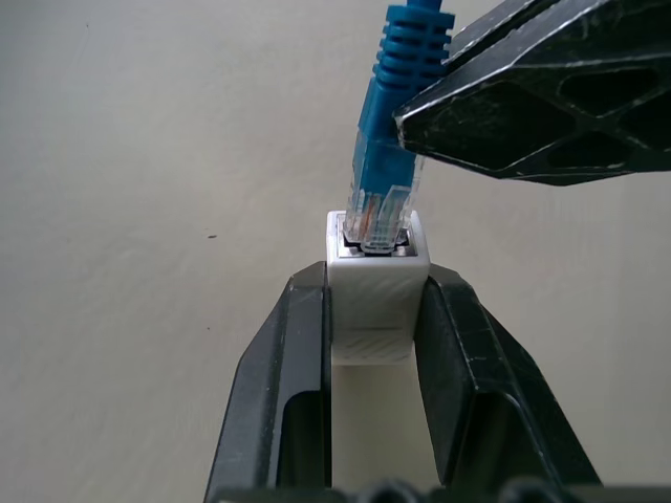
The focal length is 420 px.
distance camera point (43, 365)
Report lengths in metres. 0.088 m or so.
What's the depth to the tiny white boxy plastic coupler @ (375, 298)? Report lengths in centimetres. Close to 8.4 cm.
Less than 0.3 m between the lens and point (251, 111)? yes
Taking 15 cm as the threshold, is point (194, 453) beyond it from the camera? no
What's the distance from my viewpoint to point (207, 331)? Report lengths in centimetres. Approximately 9.9 cm.
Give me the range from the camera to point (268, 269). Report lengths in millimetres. That's 110 mm.
